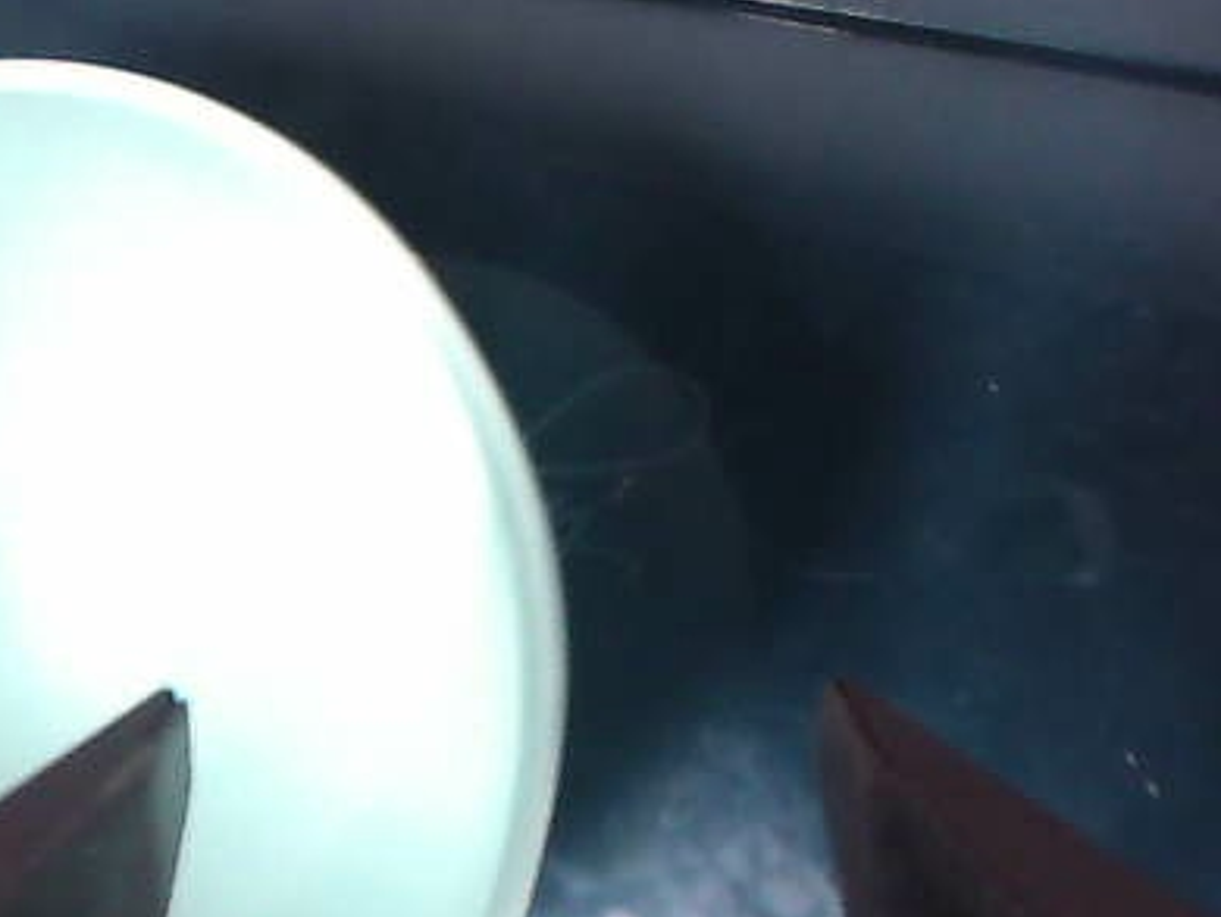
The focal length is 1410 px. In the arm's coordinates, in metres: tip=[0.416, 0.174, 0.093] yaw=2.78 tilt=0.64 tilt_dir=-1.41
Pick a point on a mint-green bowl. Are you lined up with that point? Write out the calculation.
Mint-green bowl: pixel (10, 399)
Where the gripper would land if it went straight down: (508, 732)
Error right in the image ≈ -0.081 m
Error up in the image ≈ 0.038 m
Image right, in the arm's axes = (cos(yaw), sin(yaw)) = (cos(2.78), sin(2.78)) = (-0.935, 0.354)
Image up, in the arm's axes = (-sin(yaw), cos(yaw)) = (-0.354, -0.935)
Move = error right * image right + error up * image up = -0.081 * (-0.935, 0.354) + 0.038 * (-0.354, -0.935) = (0.062, -0.064) m
Target = tip + move = (0.416, 0.174) + (0.062, -0.064) = (0.478, 0.110) m
Length of the move = sqrt(0.062^2 + (-0.064)^2) = 0.089 m
Lined up (within 0.02 m)? 0.089 >= 0.02, so no
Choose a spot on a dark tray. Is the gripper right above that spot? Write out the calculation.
Dark tray: pixel (968, 327)
Where the gripper would land if it went straight down: (508, 732)
Error right in the image ≈ 0.039 m
Error up in the image ≈ 0.045 m
Image right, in the arm's axes = (cos(yaw), sin(yaw)) = (cos(2.78), sin(2.78)) = (-0.935, 0.354)
Image up, in the arm's axes = (-sin(yaw), cos(yaw)) = (-0.354, -0.935)
Move = error right * image right + error up * image up = 0.039 * (-0.935, 0.354) + 0.045 * (-0.354, -0.935) = (-0.052, -0.028) m
Target = tip + move = (0.416, 0.174) + (-0.052, -0.028) = (0.364, 0.146) m
Length of the move = sqrt((-0.052)^2 + (-0.028)^2) = 0.059 m
Lined up (within 0.02 m)? 0.059 >= 0.02, so no
